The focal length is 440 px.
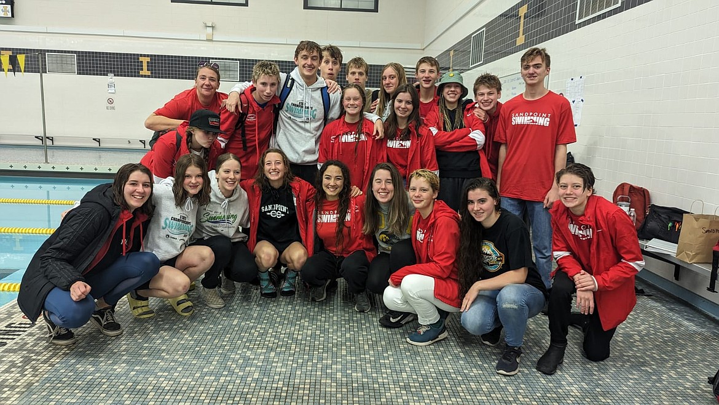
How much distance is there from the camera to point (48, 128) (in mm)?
9844

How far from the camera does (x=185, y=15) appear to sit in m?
9.76

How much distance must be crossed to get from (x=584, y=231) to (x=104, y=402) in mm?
2411

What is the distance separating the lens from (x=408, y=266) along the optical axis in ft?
8.24

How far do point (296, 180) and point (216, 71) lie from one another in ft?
3.78

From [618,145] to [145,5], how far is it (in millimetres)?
9845

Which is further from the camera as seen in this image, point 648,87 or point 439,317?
point 648,87

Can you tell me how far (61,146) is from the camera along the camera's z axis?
980cm

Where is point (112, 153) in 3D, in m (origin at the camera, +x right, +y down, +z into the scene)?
(-5.43, -1.08, 9.74)

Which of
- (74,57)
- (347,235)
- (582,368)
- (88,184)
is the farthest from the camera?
(74,57)

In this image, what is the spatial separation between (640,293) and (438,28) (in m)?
7.27

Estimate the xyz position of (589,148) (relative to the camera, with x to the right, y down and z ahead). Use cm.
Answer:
(218, -52, 419)

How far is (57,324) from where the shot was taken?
85.4 inches

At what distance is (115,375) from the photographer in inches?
80.2

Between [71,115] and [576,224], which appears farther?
[71,115]

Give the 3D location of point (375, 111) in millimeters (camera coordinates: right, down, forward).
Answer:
(132, -739, 3582)

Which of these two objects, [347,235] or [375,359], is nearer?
[375,359]

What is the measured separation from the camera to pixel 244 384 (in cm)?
200

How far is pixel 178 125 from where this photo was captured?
10.7ft

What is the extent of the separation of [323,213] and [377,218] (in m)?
0.39

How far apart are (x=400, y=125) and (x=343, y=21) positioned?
794 centimetres

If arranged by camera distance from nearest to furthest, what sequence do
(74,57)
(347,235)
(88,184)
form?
(347,235) → (88,184) → (74,57)

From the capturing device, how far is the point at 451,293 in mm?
2406
